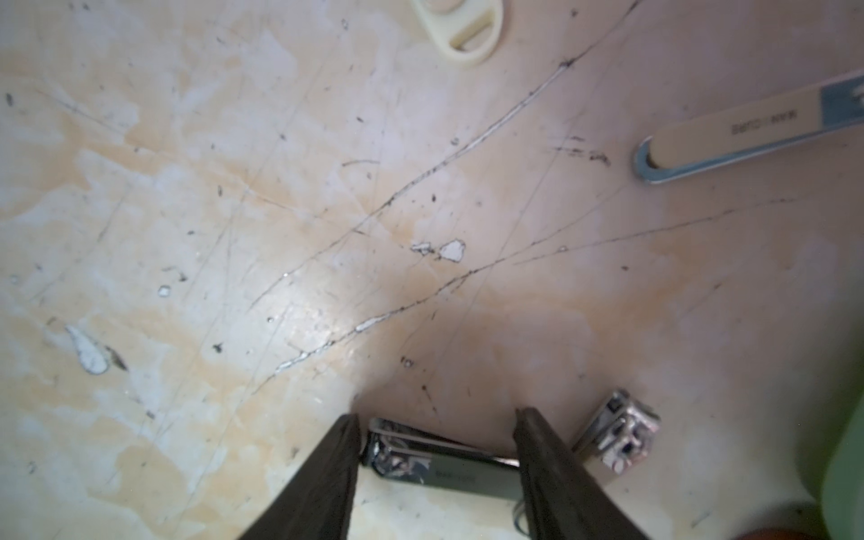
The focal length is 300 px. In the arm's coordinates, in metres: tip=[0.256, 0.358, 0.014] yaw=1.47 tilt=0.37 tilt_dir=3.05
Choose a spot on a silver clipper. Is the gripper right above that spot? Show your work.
Silver clipper: pixel (439, 460)
Spot straight below the gripper: (434, 439)
Offset right in the image ≈ 0.001 m
Offset up in the image ≈ -0.005 m
Image right, in the arm's axes = (cos(yaw), sin(yaw)) = (cos(1.47), sin(1.47)) = (0.101, 0.995)
Image up, in the arm's axes = (-sin(yaw), cos(yaw)) = (-0.995, 0.101)
Move = offset right * image right + offset up * image up = 0.001 * (0.101, 0.995) + (-0.005) * (-0.995, 0.101) = (0.005, 0.000) m
New position = tip + move = (0.256, 0.358) + (0.005, 0.000) = (0.261, 0.358) m
Distance to move = sqrt(0.005^2 + 0.000^2) = 0.005 m
Lined up (within 0.02 m)? 0.005 < 0.02, so yes
